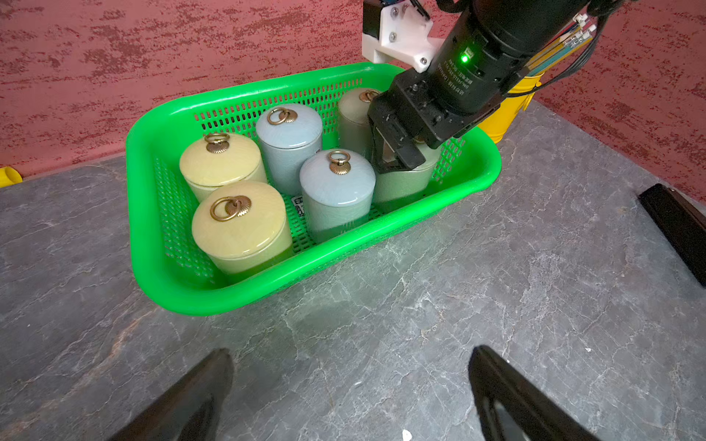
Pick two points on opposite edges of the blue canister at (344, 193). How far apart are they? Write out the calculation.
True size ≈ 7.2 cm
Edges: (303, 199), (374, 189)
Apparent size = √((374 - 303)² + (199 - 189)²) = 72 px
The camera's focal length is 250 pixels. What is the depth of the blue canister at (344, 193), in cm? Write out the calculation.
Distance = focal length · true size / apparent size = 250 · 7.2 / 72 = 25.0 cm
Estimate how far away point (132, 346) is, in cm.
23.9
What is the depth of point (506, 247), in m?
0.33
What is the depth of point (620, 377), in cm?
25.4
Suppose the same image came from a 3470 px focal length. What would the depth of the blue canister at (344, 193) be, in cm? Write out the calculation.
Distance = focal length · true size / apparent size = 3470 · 7.2 / 72 = 347.0 cm
